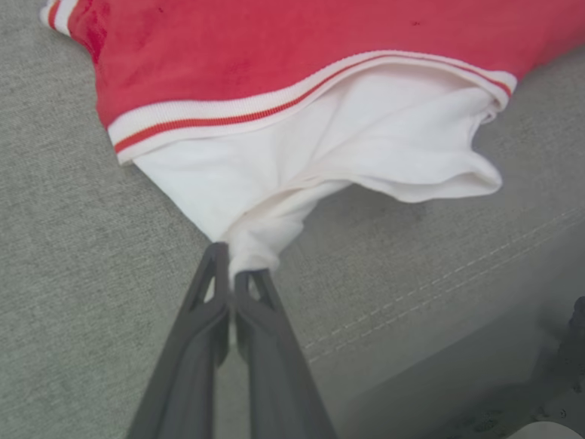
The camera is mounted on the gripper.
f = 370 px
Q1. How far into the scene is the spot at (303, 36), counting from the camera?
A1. 0.167 meters

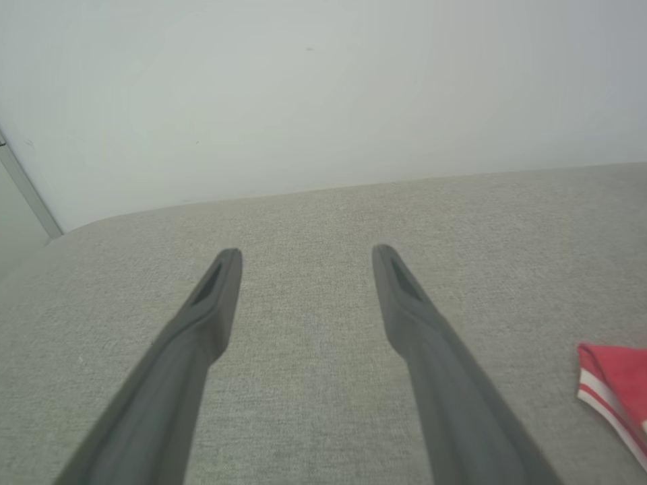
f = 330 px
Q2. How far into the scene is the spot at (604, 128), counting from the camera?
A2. 0.541 meters

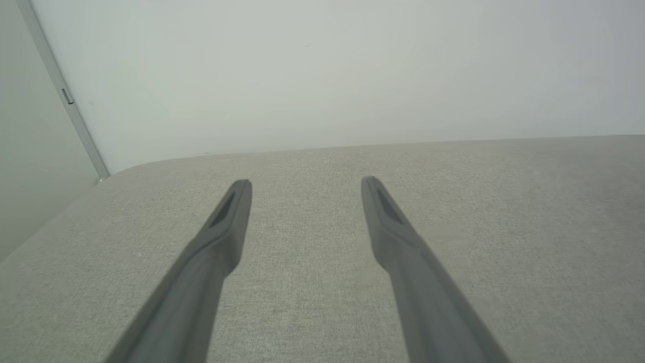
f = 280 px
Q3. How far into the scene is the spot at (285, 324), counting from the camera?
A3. 0.216 meters

